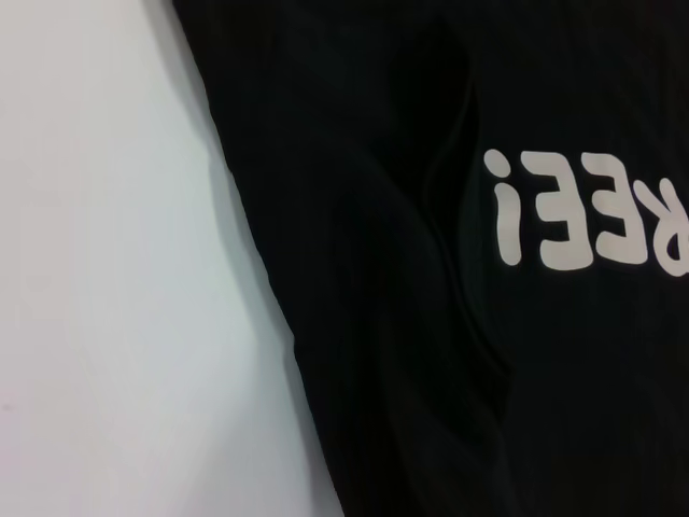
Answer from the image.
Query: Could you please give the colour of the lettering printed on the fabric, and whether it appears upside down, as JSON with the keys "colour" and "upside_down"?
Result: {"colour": "white", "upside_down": true}
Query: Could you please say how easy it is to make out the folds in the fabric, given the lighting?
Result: The folds are hard to make out because the fabric looks very dark, with little shadow detail.
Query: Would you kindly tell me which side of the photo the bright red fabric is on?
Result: The fabric is black, on the right.
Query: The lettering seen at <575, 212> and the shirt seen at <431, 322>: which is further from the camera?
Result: The lettering, I'd say.
